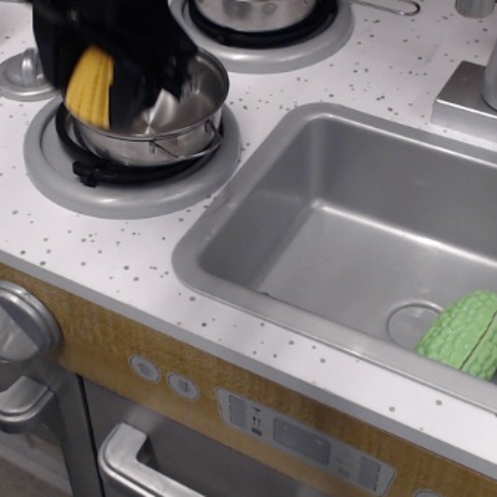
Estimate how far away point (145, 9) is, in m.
0.415
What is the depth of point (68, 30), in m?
0.445
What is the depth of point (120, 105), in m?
0.440
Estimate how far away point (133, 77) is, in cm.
41.8
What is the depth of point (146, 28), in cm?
40.9
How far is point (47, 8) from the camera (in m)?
0.426
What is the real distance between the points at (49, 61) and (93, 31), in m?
0.036
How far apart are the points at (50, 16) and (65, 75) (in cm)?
4.7
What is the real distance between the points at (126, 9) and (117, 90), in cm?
4.1
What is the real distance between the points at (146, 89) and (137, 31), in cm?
3.2
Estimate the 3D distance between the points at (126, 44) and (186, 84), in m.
0.035
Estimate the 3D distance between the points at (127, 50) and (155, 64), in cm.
1.5
